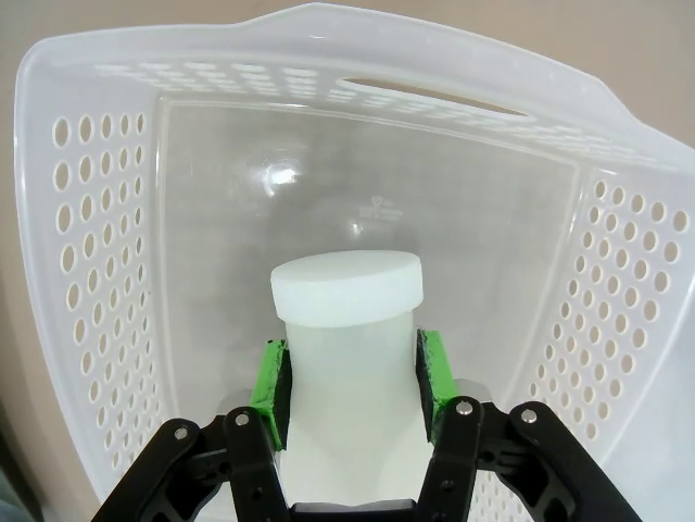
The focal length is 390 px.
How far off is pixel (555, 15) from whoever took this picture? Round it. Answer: Around 5 inches
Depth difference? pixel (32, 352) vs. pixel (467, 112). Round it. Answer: Around 2 inches
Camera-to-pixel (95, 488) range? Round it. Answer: Around 4 inches
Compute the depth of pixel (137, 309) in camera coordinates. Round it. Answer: Around 6 inches
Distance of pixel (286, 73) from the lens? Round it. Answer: Around 3 inches
